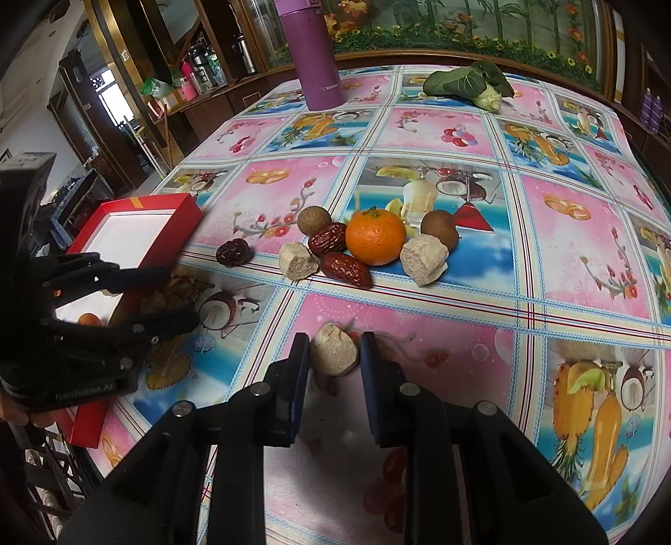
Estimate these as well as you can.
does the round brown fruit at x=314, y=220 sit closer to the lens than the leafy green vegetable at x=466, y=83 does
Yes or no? yes
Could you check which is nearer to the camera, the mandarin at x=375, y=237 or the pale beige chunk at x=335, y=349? the pale beige chunk
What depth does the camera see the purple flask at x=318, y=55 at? 26.8cm
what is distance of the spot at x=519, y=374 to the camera 9.8cm
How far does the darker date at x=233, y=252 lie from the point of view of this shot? 17.4cm
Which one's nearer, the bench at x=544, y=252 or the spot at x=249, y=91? the bench at x=544, y=252
